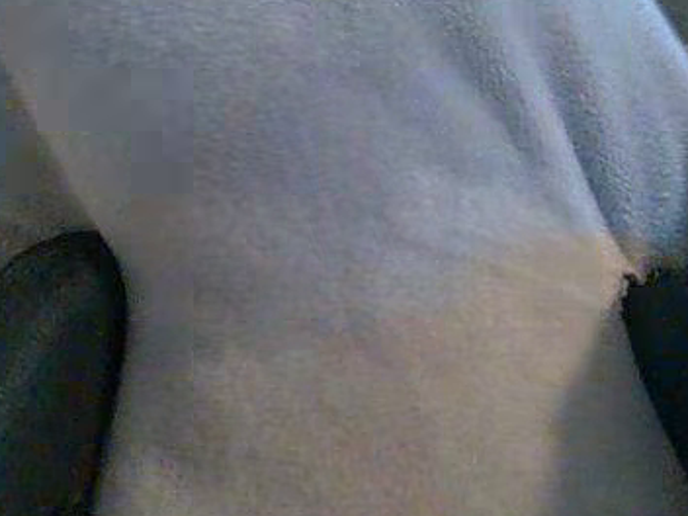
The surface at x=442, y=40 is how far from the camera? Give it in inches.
3.5 inches
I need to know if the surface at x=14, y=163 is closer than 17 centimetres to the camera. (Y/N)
Y
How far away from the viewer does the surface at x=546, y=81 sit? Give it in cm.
9.5 centimetres
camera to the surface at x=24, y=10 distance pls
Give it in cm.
7.7 centimetres
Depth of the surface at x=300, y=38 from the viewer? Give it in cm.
8.0 centimetres
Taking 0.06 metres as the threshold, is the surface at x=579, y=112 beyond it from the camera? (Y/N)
Y
